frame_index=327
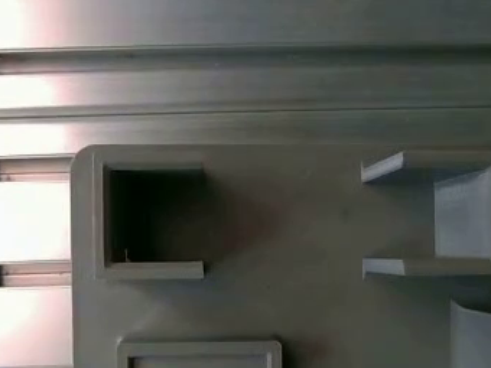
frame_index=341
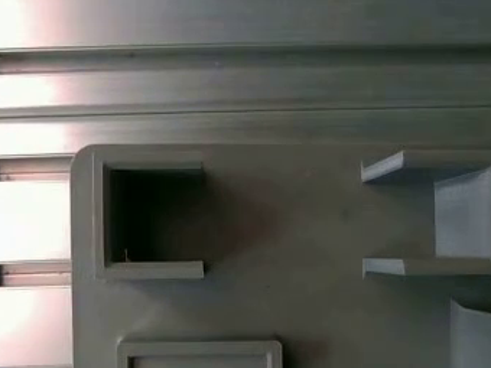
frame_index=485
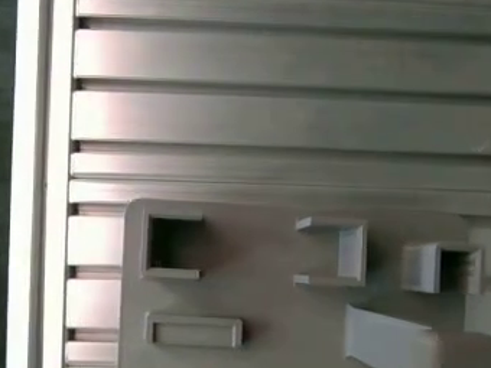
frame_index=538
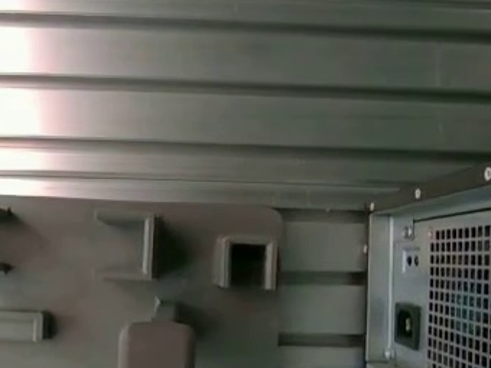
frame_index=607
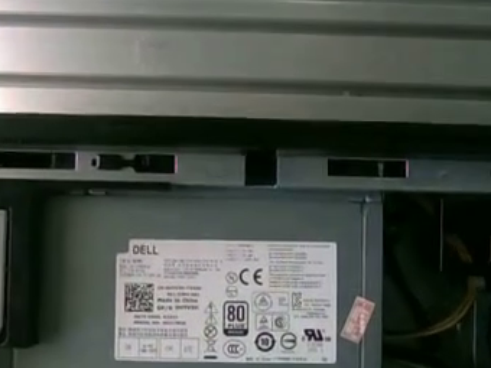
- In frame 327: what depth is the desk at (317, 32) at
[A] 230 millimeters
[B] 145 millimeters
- A
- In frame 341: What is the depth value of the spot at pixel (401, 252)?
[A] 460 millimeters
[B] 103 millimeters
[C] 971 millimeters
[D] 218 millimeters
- D
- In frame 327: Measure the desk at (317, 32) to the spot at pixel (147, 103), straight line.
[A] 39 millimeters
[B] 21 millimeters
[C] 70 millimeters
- C
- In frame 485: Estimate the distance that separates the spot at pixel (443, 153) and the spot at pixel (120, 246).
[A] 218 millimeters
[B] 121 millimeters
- A
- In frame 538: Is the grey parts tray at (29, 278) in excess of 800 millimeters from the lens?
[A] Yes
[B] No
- B
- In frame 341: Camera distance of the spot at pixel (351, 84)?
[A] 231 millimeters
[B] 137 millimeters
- A
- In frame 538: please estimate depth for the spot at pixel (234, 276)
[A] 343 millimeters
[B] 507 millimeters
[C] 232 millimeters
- A
